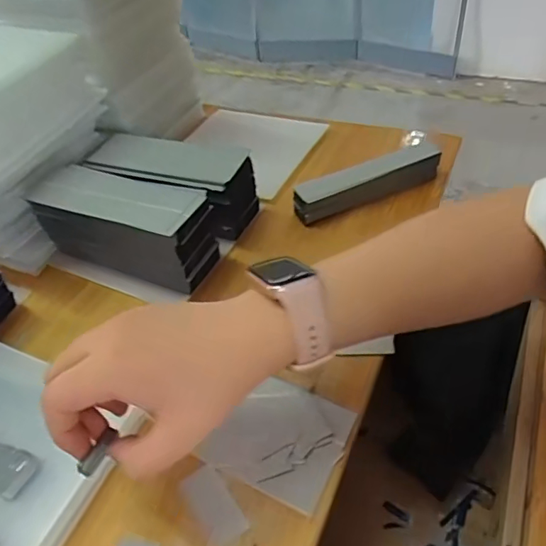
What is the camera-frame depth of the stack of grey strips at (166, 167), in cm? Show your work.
Edge pixels: (113, 135), (258, 212)
Real size across the line of sight ≈ 16.4 cm
Size in the image = √((258 − 113)² + (212 − 135)²) = 164 px
Focal length ≈ 510 px
Distance from the camera = focal length × real size / size in the image = 510 × 16.4 / 164 = 51.0 cm
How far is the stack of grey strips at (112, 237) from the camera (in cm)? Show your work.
Edge pixels: (28, 196), (219, 253)
Real size across the line of sight ≈ 18.5 cm
Size in the image = √((219 − 28)² + (253 − 196)²) = 199 px
Distance from the camera = focal length × real size / size in the image = 510 × 18.5 / 199 = 47.4 cm
